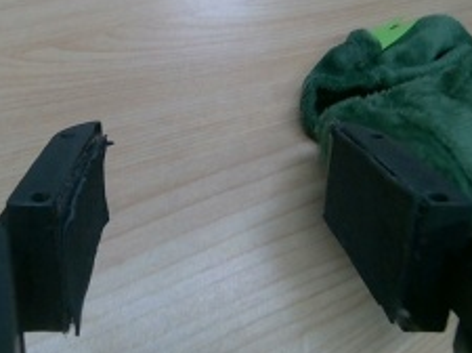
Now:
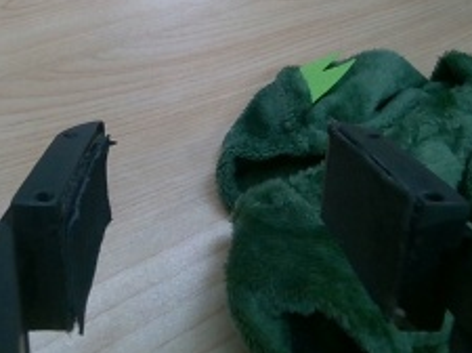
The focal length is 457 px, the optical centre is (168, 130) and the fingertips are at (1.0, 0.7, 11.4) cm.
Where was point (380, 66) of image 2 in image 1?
[440, 25]
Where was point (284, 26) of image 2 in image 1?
[351, 3]
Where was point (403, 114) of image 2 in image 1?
[461, 57]
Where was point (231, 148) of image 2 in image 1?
[314, 80]
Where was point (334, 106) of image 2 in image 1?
[401, 52]
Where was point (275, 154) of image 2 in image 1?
[352, 85]
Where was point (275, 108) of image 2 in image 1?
[349, 55]
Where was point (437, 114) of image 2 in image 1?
out of view
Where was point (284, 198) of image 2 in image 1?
[364, 108]
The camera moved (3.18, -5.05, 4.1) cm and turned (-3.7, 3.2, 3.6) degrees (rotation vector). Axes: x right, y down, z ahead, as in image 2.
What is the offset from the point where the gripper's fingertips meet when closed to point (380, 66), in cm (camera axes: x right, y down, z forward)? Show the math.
Match in image 1: (440, 25)
Lens distortion: small
Corrected for the turn = (440, 25) rotated by (3.7, -3.2, -3.6) degrees = (403, -19)
Shift in y = -19 − 66 = -85 px
Pixels from centre = -19 − 130 = -149 px
Depth = (focal length × move down − pixels from centre × move ahead) ÷ shift = (457 × (-5.05) − (-149) × 4.1) ÷ (-85) = (-2307.85 − (-610.9)) ÷ (-85) = -1696.95 ÷ (-85) = 20.0 cm
Right of the camera = (x − centre x) × depth ÷ focal length = (380 − 168) × 20.0 ÷ 457 = 9.3 cm
Down from the camera = (y − centre y) × depth ÷ focal length = (66 − 130) × 20.0 ÷ 457 = -2.8 cm
From the fingertips = (right, down, depth) − fingertips = (9.3, -2.8, 20.0) − (1.0, 0.7, 11.4) = (8.3, -3.5, 8.6) cm
Would closing now pinch that exact spot? no
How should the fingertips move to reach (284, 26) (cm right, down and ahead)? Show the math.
Match in image 1: (351, 3)
Lens distortion: small
Corrected for the turn = (351, 3) rotated by (3.7, -3.2, -3.6) degrees = (316, -37)
Shift in y = -37 − 26 = -63 px
Pixels from centre = -37 − 130 = -167 px
Depth = (focal length × move down − pixels from centre × move ahead) ÷ shift = (457 × (-5.05) − (-167) × 4.1) ÷ (-63) = (-2307.85 − (-684.7)) ÷ (-63) = -1623.15 ÷ (-63) = 25.8 cm
Right of the camera = (x − centre x) × depth ÷ focal length = (284 − 168) × 25.8 ÷ 457 = 6.5 cm
Down from the camera = (y − centre y) × depth ÷ focal length = (26 − 130) × 25.8 ÷ 457 = -5.9 cm
From the fingertips = (right, down, depth) − fingertips = (6.5, -5.9, 25.8) − (1.0, 0.7, 11.4) = (5.5, -6.6, 14.4) cm
Would closing now pinch that exact spot? no
